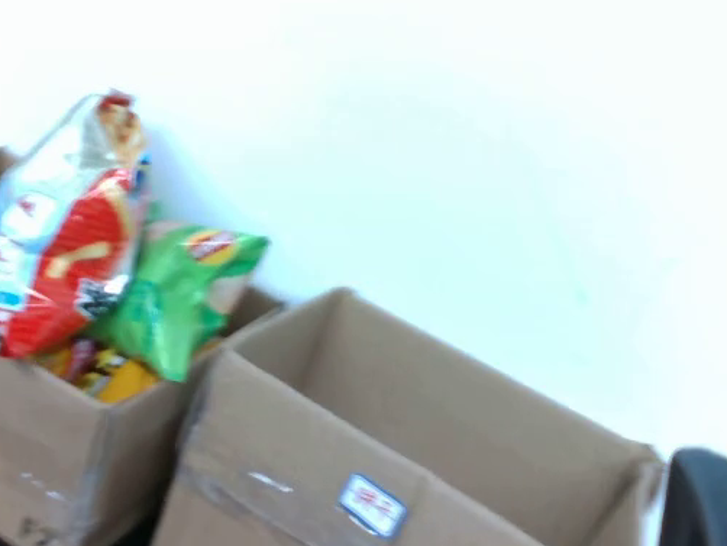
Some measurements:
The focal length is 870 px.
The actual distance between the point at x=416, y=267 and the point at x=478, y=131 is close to 113mm.
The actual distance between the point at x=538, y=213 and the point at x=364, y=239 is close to 135mm.
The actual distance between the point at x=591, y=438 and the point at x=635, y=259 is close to 123mm.
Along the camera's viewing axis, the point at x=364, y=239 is 658mm out.
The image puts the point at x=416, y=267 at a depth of 647mm.
